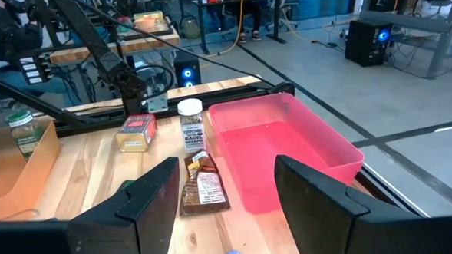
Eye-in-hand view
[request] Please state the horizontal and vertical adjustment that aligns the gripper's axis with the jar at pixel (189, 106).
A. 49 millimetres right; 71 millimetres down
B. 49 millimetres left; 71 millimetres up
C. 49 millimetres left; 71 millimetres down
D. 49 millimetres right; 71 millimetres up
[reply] C.
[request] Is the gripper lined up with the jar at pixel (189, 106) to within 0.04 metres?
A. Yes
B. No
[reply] B.
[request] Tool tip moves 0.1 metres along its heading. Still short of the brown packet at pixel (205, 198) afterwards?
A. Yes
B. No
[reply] A.
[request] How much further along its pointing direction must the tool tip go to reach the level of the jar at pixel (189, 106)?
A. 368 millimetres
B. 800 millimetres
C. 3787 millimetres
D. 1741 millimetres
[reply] A.
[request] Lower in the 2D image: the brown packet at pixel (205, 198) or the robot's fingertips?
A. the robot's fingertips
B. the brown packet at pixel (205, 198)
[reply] B.
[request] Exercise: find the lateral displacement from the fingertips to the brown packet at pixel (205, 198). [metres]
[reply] 0.018 metres left
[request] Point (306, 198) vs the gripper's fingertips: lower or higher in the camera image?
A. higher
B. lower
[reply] B.
